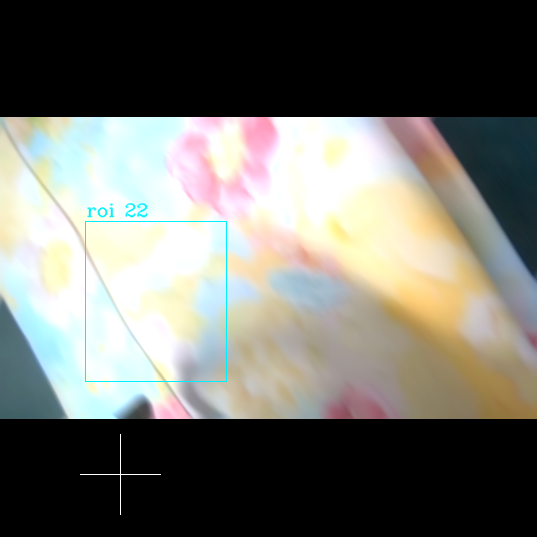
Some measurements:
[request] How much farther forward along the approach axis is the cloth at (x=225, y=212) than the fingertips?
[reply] The forward offset of the cloth at (x=225, y=212) from the gripper's fingertips along the gripper's pointing direction is 2.8 cm.
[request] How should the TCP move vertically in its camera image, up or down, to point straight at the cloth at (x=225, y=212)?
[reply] As shown by the wrist cam, the gripper reaches the cloth at (x=225, y=212) in aim by moving up.
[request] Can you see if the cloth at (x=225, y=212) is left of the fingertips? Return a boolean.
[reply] true
